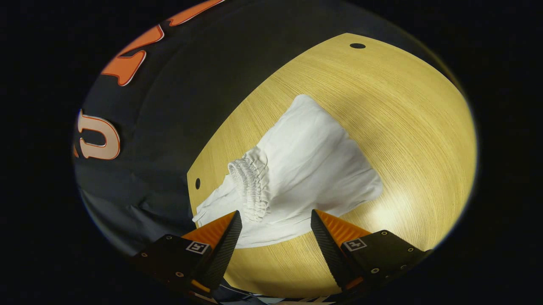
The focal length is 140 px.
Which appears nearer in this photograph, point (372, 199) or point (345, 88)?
point (372, 199)

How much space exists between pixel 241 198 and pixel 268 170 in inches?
3.38

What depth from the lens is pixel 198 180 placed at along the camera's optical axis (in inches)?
20.71

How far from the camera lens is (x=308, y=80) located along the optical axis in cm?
29.7

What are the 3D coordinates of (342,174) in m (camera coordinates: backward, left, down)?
(-0.159, -0.092, 0.027)

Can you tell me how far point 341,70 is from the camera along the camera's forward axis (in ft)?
0.795

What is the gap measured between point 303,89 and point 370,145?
22.4cm

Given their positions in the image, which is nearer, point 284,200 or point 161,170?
point 284,200

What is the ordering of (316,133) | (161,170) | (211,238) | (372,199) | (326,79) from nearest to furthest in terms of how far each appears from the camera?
(211,238) → (372,199) → (316,133) → (326,79) → (161,170)

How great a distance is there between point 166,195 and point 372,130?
96.4 cm

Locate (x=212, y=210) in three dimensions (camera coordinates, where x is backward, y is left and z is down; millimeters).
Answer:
(-386, 198, 207)

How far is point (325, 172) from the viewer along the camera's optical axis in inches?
7.10

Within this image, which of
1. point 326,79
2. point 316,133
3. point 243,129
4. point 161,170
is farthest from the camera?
point 161,170

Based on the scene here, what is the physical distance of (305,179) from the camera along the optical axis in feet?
0.669

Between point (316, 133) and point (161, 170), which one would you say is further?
point (161, 170)

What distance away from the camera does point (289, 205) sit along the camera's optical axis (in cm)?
20.2

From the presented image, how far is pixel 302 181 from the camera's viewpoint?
20.6cm

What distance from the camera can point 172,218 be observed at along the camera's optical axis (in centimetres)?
56.6

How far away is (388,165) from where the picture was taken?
6.09 inches

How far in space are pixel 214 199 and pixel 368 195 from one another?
0.423m

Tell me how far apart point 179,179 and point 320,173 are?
2.435ft

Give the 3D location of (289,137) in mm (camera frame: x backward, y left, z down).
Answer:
(-257, -32, -39)

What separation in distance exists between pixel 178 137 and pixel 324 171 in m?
0.508
